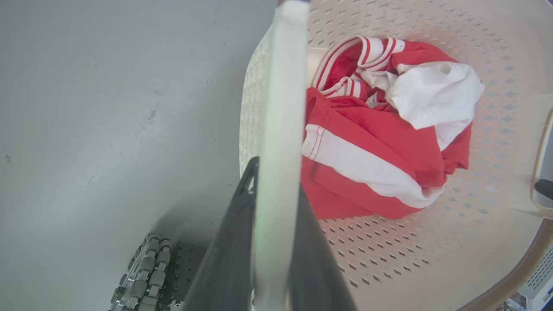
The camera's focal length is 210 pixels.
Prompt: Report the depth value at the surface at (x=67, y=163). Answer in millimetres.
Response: 338 millimetres

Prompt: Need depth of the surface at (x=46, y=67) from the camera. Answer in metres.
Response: 0.309 metres

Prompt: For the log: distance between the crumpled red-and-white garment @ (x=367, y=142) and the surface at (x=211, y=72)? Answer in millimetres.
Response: 288 millimetres

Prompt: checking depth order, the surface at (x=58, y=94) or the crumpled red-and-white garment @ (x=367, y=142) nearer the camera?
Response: the crumpled red-and-white garment @ (x=367, y=142)

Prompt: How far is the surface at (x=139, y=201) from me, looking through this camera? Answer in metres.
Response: 0.381 metres

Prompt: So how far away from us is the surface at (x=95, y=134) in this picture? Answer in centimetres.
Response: 34.2 centimetres

